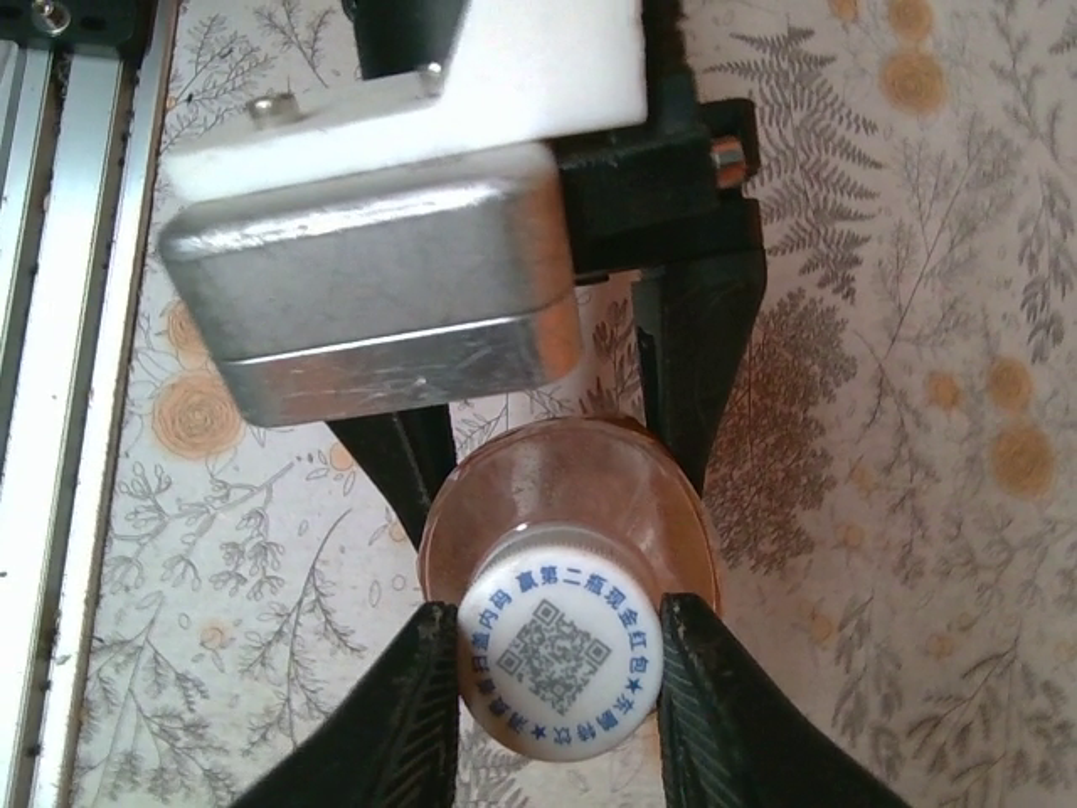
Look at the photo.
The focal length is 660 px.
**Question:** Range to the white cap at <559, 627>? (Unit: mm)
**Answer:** About 86 mm

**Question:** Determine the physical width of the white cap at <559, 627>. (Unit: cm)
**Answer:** About 2.3 cm

